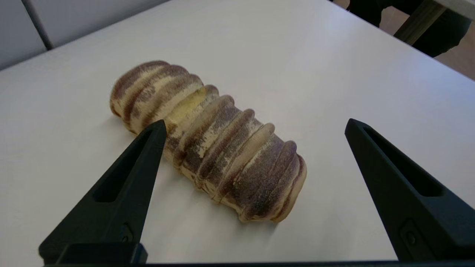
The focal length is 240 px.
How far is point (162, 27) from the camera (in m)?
0.27
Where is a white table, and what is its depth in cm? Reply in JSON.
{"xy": [334, 66], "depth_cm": 29.7}
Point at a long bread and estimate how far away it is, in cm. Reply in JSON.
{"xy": [207, 144], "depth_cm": 15.2}
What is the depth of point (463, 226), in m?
0.07
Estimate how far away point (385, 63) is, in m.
0.33
